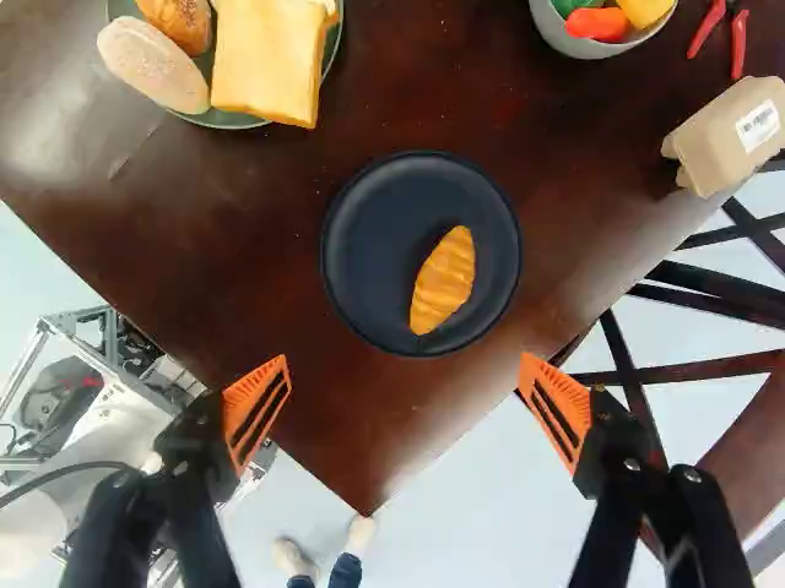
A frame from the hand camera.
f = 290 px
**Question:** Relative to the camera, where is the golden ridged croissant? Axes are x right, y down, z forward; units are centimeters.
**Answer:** (5.0, -3.1, 35.0)

